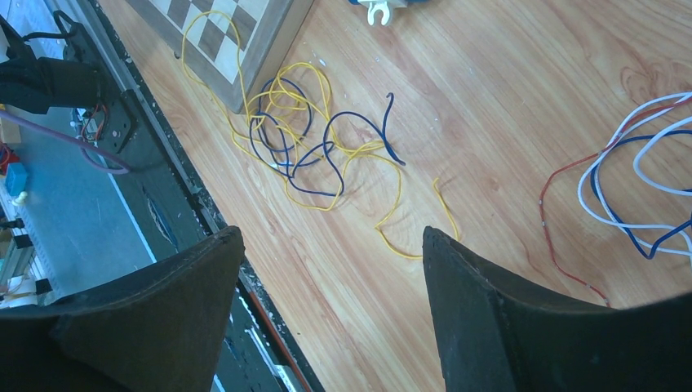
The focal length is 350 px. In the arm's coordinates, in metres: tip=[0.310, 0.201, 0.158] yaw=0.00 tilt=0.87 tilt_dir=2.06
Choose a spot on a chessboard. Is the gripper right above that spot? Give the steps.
Chessboard: at (268, 20)
Spot straight below the gripper: (428, 195)
Gap right in the image ~ -0.136 m
Gap up in the image ~ 0.148 m
Image right, in the arm's axes = (cos(yaw), sin(yaw)) = (cos(0.00), sin(0.00)) = (1.000, 0.000)
Image up, in the arm's axes = (-sin(yaw), cos(yaw)) = (0.000, 1.000)
Move = gap right * image right + gap up * image up = -0.136 * (1.000, 0.000) + 0.148 * (0.000, 1.000) = (-0.136, 0.148) m
New position = tip + move = (0.310, 0.201) + (-0.136, 0.148) = (0.174, 0.349) m
Distance to move = sqrt((-0.136)**2 + 0.148**2) = 0.201 m
Lined up (within 0.02 m)? 0.201 >= 0.02, so no
